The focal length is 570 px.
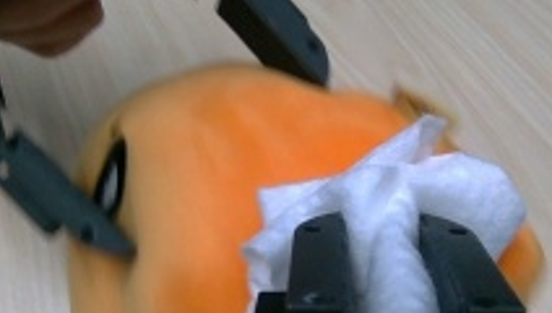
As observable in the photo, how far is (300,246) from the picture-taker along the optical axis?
8.5 centimetres

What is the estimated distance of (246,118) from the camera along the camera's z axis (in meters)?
0.123

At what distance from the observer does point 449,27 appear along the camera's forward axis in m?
0.337

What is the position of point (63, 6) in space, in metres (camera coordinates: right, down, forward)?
(-0.065, -0.046, 0.187)

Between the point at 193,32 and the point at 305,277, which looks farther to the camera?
the point at 193,32

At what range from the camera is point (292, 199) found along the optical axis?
4.18 inches

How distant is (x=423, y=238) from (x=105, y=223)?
73 millimetres

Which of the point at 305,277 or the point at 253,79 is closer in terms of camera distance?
the point at 305,277

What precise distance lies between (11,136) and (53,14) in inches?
2.37

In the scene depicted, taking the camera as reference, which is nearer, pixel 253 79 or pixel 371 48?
pixel 253 79

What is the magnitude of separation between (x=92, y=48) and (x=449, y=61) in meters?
0.194

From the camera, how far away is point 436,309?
0.255 feet

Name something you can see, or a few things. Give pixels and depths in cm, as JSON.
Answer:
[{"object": "white wipe", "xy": [397, 230], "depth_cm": 9.2}]

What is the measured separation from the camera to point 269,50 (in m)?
0.165

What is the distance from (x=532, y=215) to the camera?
24.3 cm

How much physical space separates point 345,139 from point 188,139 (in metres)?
0.033

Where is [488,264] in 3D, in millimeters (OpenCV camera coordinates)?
(30, 15, 77)

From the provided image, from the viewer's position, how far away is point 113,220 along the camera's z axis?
0.142m
